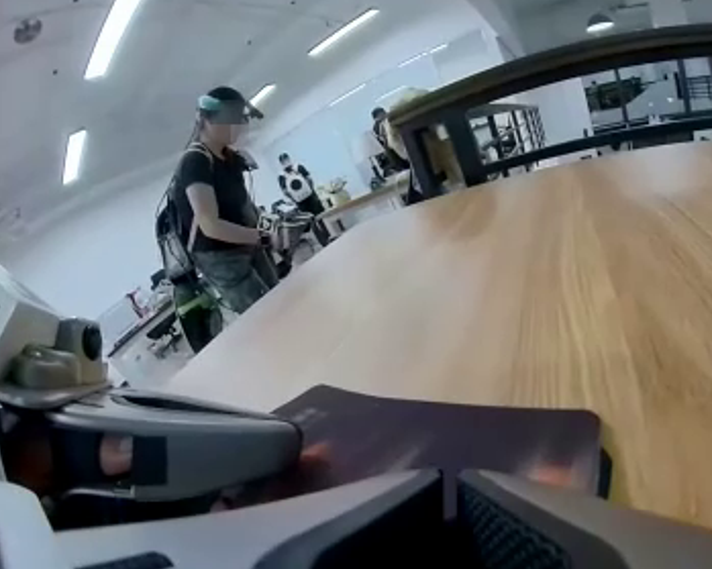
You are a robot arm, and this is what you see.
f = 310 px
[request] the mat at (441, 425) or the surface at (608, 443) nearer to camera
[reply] I'd say the surface at (608, 443).
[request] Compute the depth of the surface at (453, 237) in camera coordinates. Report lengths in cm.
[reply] It's 41.9cm away.
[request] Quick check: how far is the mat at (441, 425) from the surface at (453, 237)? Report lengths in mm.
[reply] Close to 327mm.
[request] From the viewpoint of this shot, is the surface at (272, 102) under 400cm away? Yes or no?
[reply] No
